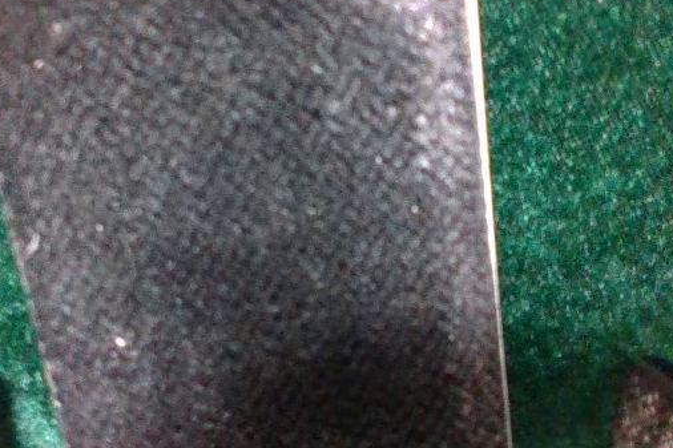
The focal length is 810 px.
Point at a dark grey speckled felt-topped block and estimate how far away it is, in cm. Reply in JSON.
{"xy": [252, 230], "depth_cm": 8.9}
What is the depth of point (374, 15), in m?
0.083
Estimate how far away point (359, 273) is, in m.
0.090
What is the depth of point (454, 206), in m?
0.088
